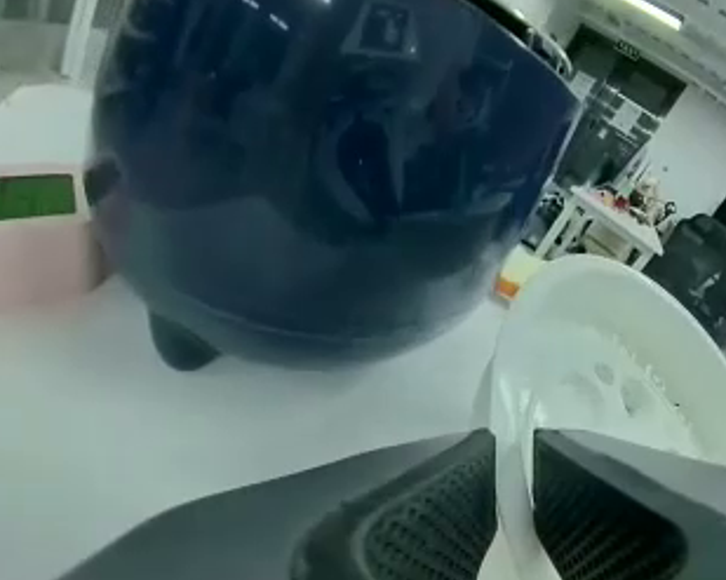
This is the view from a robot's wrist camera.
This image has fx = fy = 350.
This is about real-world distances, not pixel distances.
need distance point (543, 109) to point (506, 271)
Reply in plain English.
Answer:
A string stretched from point (543, 109) to point (506, 271) would measure 28.4cm.
Along the viewing direction, how far away is point (391, 106)? Reply in plain English.
Answer:
In this image, the depth of point (391, 106) is roughly 11.2cm.
Which of these two is further from the camera: point (506, 271), point (320, 113)? Reply in plain English.
Answer:
Out of point (506, 271) and point (320, 113), the one further from the camera is point (506, 271).
What's the z-distance of point (264, 41) from the camera? Reply in plain English.
Answer:
The camera is separated from point (264, 41) by 9.8cm.
Which one is more in the foreground, point (696, 252) or point (496, 48)? Reply in plain English.
Answer:
Weighing point (696, 252) against point (496, 48) for camera distance, the nearer is point (496, 48).
